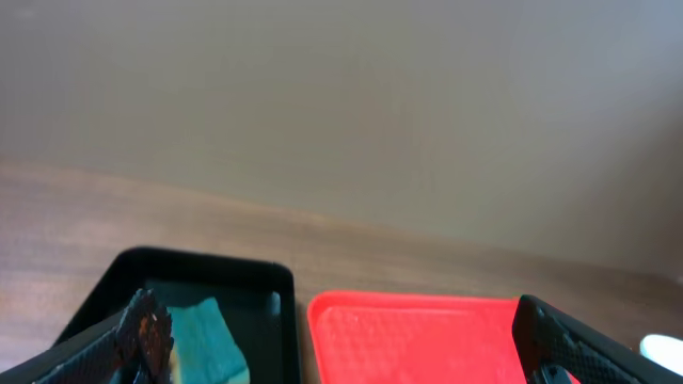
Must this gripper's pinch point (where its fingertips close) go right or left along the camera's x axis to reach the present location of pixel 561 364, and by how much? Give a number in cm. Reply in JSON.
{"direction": "right", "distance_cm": 5.0}

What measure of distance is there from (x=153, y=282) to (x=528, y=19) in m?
0.66

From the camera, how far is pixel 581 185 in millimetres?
725

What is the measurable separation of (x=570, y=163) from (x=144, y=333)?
2.636ft

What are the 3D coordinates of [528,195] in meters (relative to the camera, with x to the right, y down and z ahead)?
(0.387, 0.006, 0.715)

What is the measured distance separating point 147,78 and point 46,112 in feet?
0.51

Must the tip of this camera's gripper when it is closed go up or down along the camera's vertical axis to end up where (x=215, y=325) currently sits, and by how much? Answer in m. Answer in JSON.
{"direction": "down", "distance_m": 0.086}

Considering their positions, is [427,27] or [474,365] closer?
[474,365]

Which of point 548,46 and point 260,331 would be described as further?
point 548,46

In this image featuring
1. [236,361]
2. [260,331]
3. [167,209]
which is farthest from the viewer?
[167,209]

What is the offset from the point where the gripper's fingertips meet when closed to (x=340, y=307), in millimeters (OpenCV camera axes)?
(-1, 107, 328)

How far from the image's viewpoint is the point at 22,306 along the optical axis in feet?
1.03

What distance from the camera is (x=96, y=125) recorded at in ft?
1.69

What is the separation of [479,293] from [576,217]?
39.0cm

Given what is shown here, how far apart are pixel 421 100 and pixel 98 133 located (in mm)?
510

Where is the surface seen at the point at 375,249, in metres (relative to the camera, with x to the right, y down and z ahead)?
(0.055, 0.095, 0.583)

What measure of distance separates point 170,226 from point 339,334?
0.923ft

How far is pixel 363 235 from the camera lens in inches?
24.21

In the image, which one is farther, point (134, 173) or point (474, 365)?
point (134, 173)

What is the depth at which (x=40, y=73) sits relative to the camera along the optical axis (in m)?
0.47

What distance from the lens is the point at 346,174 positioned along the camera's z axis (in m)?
0.62

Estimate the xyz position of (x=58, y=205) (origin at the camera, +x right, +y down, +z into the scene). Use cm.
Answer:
(-38.0, 1.7, 45.8)

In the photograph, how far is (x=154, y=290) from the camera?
36.9cm

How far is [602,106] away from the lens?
2.130 feet

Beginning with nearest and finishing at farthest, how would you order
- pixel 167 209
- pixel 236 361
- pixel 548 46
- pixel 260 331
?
1. pixel 236 361
2. pixel 260 331
3. pixel 167 209
4. pixel 548 46

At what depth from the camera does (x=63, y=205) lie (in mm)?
461

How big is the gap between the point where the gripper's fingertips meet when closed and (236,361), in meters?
0.24
